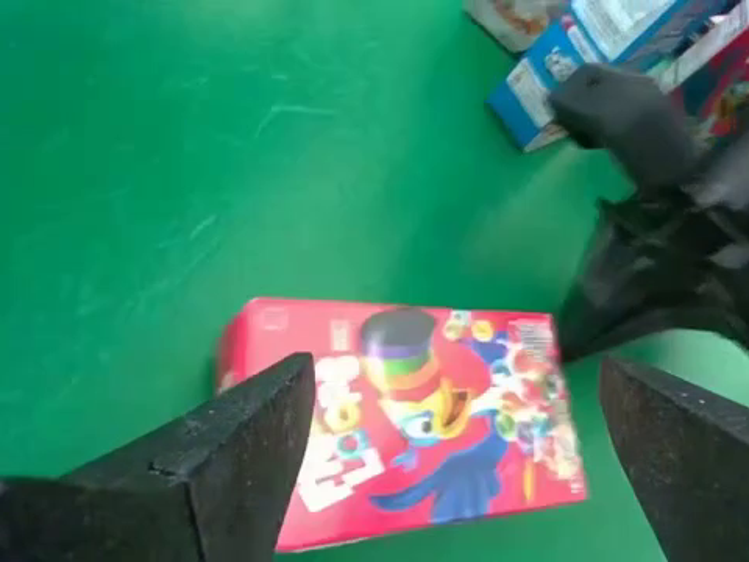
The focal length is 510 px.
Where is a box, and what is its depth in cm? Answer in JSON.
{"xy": [445, 444], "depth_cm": 16.2}
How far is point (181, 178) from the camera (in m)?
0.206
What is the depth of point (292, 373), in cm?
9.3
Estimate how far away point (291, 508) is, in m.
0.136
